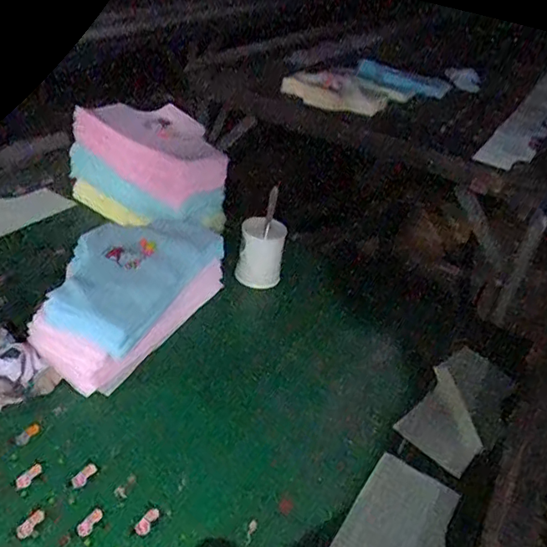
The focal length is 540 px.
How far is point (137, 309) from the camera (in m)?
0.814
